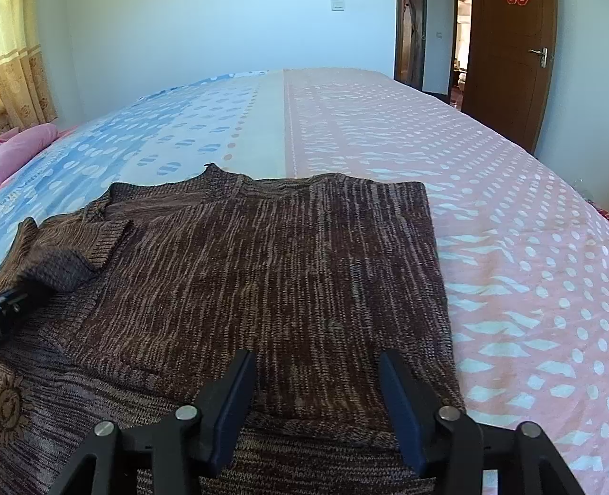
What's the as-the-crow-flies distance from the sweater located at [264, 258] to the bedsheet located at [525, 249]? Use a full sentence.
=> distance from the sweater located at [264, 258] to the bedsheet located at [525, 249] is roughly 18 centimeters
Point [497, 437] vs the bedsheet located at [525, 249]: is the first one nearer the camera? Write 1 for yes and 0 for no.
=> 1
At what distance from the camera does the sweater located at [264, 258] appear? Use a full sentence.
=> The sweater located at [264, 258] lies at roughly 16 centimeters from the camera.
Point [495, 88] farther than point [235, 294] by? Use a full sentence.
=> The extra depth of point [495, 88] over point [235, 294] is 155 centimeters.
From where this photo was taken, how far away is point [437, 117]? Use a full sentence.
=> Relative to the camera, point [437, 117] sits at a depth of 43 centimeters.
